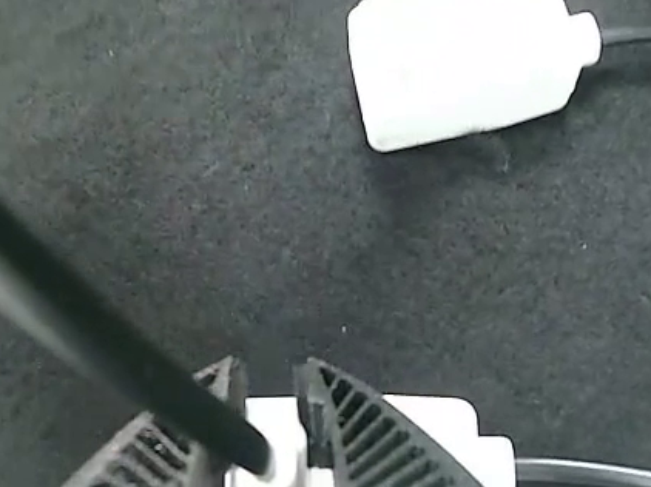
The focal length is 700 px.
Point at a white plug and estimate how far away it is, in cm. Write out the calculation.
Location: (488, 54)
Endpoints: (349, 48), (565, 3)
Size in the image = √((565 - 349)² + (48 - 3)²) = 221 px
Physical size ≈ 5.0 cm
Distance = focal length · physical size / size in the image = 700 · 5.0 / 221 = 15.8 cm
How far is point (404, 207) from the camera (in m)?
0.168
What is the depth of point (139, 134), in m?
0.179
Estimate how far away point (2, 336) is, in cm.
16.7
